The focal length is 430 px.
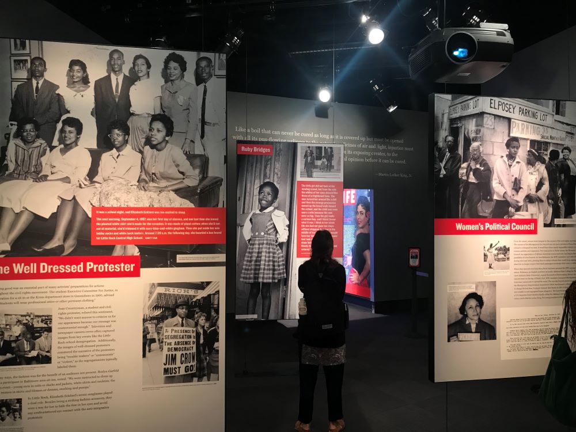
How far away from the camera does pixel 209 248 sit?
241 centimetres

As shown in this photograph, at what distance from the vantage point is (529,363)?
121 inches

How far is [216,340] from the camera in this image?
7.85 ft

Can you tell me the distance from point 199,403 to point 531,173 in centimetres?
268

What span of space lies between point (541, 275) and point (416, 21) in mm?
3720

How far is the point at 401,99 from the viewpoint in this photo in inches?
291

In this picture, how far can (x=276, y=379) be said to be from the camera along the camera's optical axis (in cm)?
441

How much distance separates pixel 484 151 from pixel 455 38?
0.80 metres

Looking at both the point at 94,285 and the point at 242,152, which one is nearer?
the point at 94,285

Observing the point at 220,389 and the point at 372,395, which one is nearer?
the point at 220,389

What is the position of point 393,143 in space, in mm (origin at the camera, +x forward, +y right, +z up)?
(7281, 1781, 1225)

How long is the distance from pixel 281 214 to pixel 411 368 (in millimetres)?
2251

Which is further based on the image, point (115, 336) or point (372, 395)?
point (372, 395)

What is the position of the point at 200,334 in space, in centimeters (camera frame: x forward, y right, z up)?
(237, -48, -66)

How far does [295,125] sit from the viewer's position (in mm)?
6609

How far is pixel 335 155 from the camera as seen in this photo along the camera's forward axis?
441 cm

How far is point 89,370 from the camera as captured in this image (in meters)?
2.27

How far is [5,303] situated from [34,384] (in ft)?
1.45

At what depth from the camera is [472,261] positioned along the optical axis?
117 inches

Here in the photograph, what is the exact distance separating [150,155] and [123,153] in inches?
5.5

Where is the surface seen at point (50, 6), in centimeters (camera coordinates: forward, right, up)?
(379, -209, 185)
